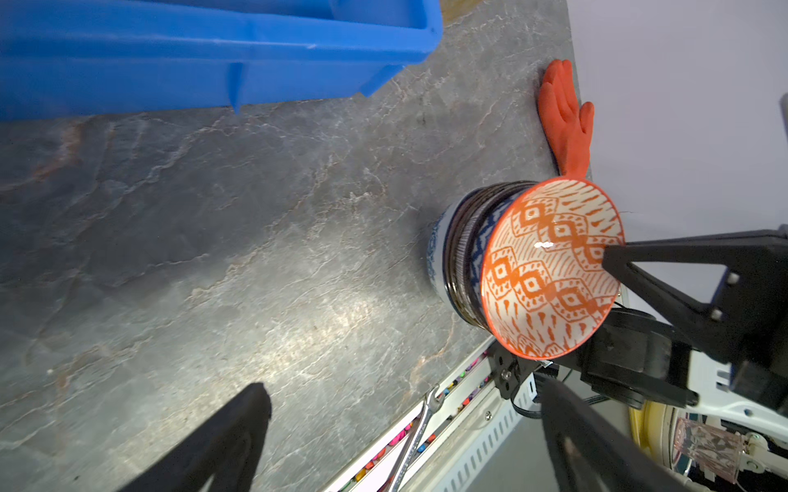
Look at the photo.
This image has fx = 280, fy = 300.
**Question:** Laying a cloth over one half of the frame, right or left, which half leaves the orange glove near [567, 124] uncovered?
**Answer:** Left.

**Question:** Sweeping your eyes across from the left edge, would the blue plastic bin near [91, 57] be seen after or before the midpoint?
**Answer:** Before.

**Question:** Which half of a non-mirrored copy of this photo contains the part of the blue plastic bin near [91, 57], left or right?
**Answer:** Left.

**Question:** Scanning sideways across the image, starting from which edge, right or left, would the orange glove near [567, 124] turn up later?
**Answer:** Left.

